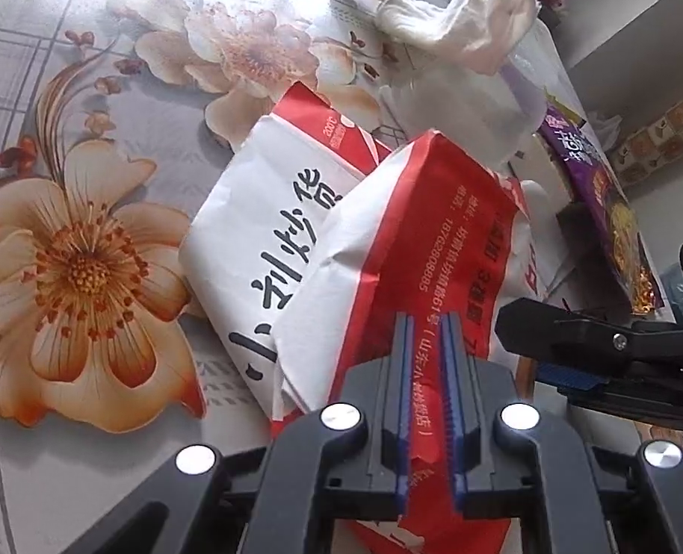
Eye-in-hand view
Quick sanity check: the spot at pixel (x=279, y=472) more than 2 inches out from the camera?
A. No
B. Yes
B. Yes

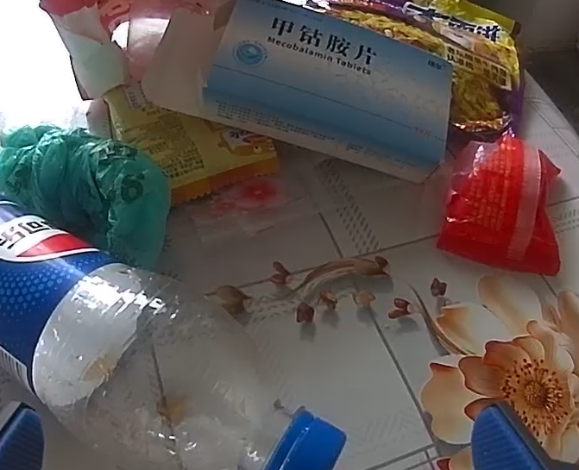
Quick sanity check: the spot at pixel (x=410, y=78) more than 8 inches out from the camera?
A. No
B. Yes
B. Yes

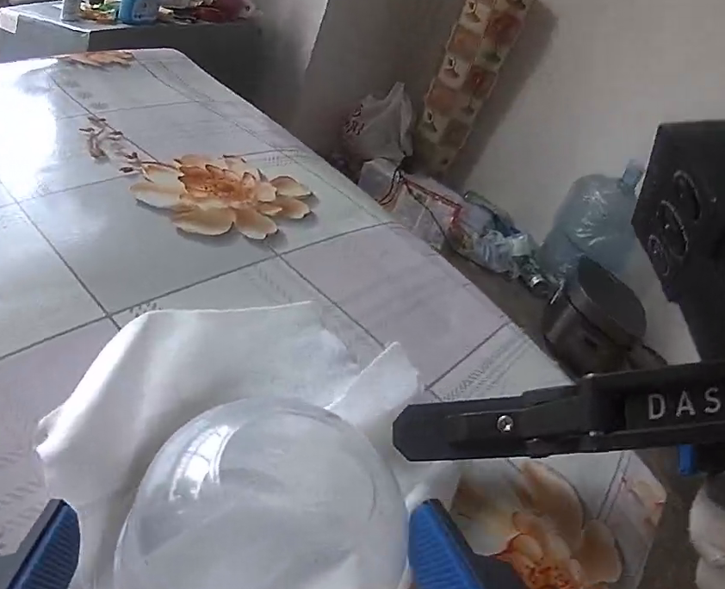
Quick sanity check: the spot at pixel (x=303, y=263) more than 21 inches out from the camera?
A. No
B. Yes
A. No

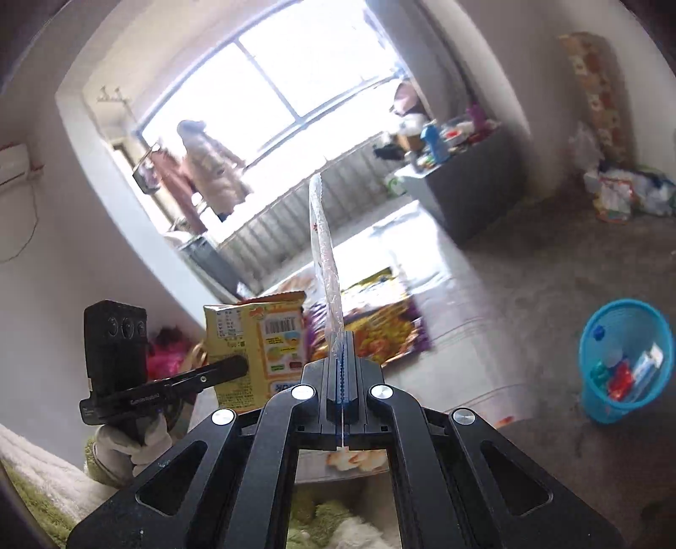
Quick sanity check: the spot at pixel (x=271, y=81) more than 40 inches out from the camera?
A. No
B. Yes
B. Yes

